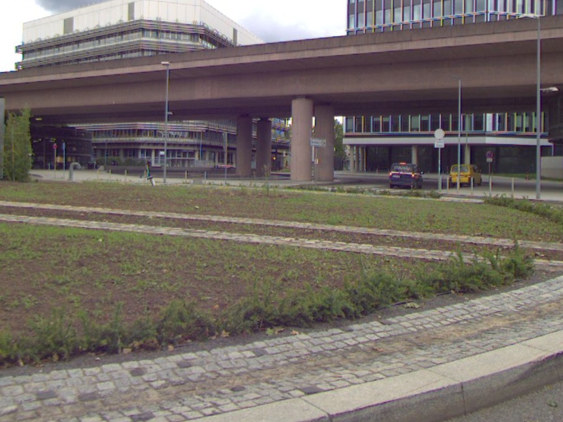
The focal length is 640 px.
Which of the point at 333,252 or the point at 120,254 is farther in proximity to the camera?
the point at 333,252

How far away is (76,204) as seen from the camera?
11.4 m

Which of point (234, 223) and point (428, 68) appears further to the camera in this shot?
point (428, 68)

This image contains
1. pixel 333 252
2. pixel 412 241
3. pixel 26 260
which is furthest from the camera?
pixel 412 241

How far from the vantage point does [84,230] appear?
833 centimetres

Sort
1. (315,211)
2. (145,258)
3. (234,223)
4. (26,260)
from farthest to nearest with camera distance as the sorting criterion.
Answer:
1. (315,211)
2. (234,223)
3. (145,258)
4. (26,260)

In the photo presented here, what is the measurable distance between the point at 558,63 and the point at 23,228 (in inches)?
1909

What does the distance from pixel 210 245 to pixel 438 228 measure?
4.51 m

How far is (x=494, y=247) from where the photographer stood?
909 cm

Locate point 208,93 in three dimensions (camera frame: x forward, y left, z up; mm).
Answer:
(64633, 7586, 11578)

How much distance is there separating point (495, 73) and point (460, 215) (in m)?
41.4

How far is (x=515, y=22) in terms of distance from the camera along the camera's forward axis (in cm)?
4627

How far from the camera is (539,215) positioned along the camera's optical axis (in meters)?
14.9

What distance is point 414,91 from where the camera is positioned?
59198 millimetres

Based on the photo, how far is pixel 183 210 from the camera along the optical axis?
11238 mm

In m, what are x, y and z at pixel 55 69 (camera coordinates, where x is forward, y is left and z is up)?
(69.99, 25.82, 15.42)

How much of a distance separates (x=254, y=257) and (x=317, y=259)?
74 centimetres

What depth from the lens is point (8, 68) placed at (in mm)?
74363

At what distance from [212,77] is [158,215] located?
181 ft

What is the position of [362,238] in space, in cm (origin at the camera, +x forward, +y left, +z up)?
(930, -112, -36)

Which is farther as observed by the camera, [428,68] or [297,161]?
[297,161]

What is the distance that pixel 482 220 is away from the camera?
12350 mm

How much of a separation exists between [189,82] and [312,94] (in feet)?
42.3
